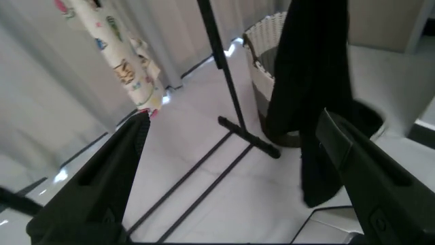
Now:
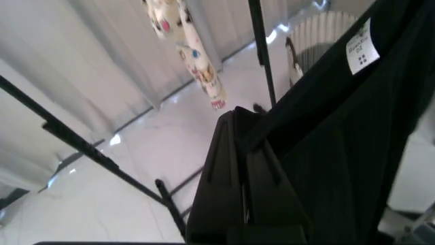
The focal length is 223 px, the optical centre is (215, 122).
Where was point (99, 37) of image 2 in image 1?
[30, 54]
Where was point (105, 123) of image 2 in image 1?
[47, 157]
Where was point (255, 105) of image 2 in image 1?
[219, 117]
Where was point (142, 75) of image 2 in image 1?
[90, 97]
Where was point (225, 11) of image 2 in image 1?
[179, 25]
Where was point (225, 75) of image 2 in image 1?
[185, 91]
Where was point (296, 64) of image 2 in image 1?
[257, 62]
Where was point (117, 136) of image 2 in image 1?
[64, 171]
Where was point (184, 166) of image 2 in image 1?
[145, 196]
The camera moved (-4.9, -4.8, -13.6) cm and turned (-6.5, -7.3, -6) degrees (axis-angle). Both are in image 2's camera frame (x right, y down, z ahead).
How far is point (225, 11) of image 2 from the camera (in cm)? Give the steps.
Same point in image 1: (179, 25)
Lens distortion: small
Without the rotation = (179, 25) rotated by (6.5, 7.3, 6) degrees = (219, -8)
Parallax in y = -8 - 11 = -19 px
Pixels from centre = -8 - 122 = -130 px
Depth = (focal length * move down - pixels from centre * move ahead) / parallax = (223 * (-4.8) - (-130) * (-13.6)) / (-19) = (-1070.4 - 1768) / (-19) = -2838.4 / (-19) = 149.4 cm
